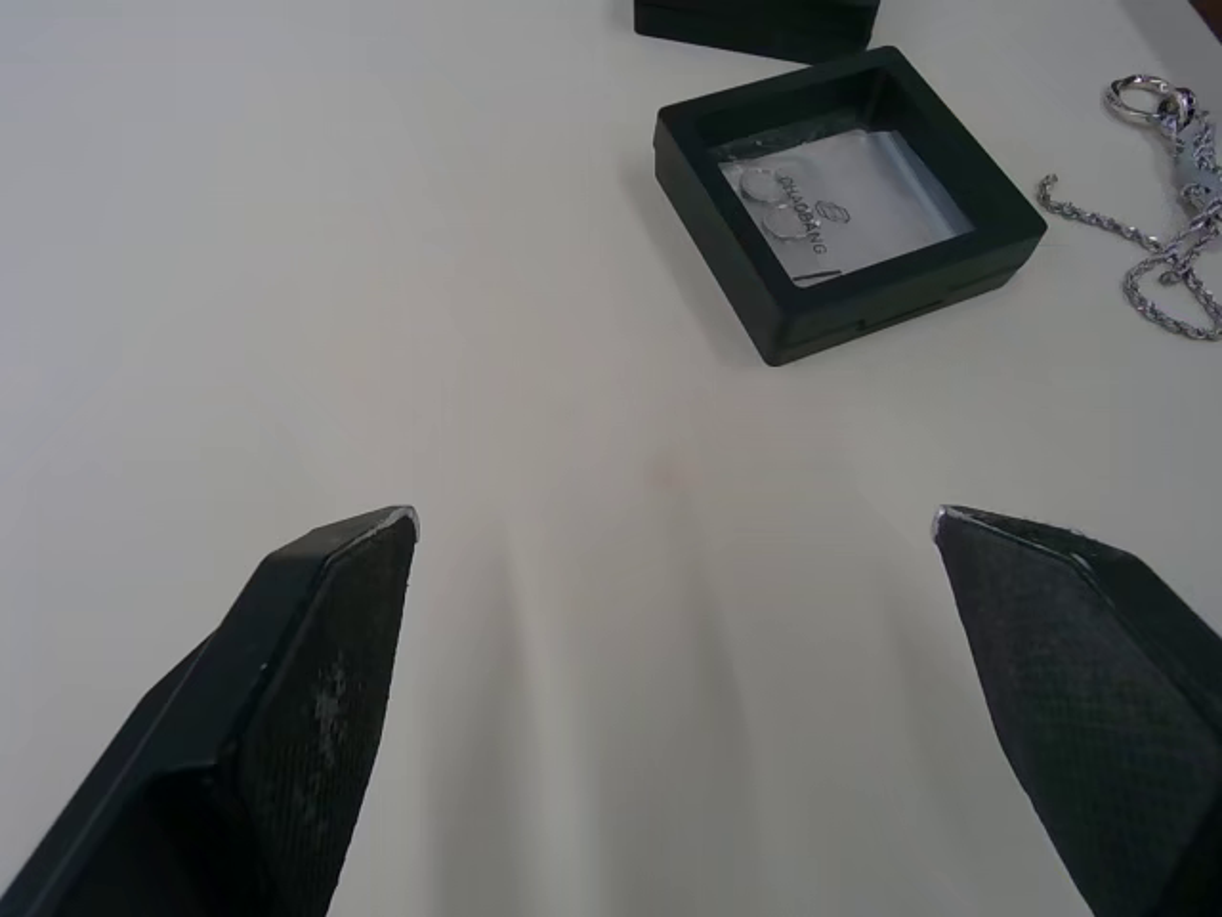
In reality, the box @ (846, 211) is 73 mm wide.
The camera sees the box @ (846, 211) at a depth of 188 mm.
